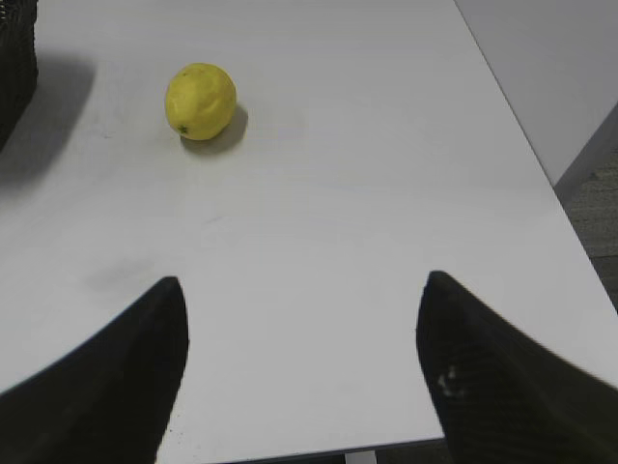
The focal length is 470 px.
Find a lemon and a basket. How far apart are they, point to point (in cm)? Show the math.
Lemon: pixel (200, 100), depth ~ 39.1 cm
Basket: pixel (14, 58), depth ~ 39.7 cm
Difference in the image plane ~ 15.9 cm
Depth difference = 39.7 - 39.1 = 0.6 cm
Distance = sqrt(difference in the image plane**2 + depth difference**2) = sqrt(15.9**2 + 0.6**2) = 15.9 cm
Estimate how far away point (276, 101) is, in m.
0.46
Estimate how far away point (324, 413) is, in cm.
29.3
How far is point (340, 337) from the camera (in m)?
0.32
